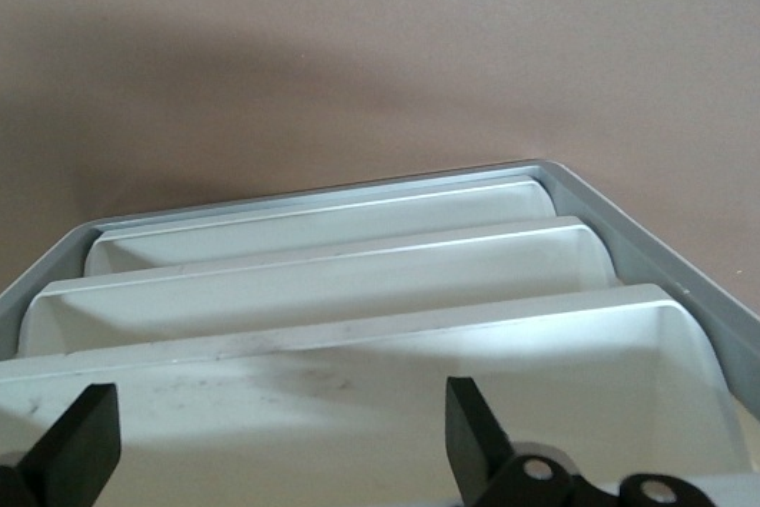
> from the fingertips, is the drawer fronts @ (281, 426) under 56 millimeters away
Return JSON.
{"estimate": true}
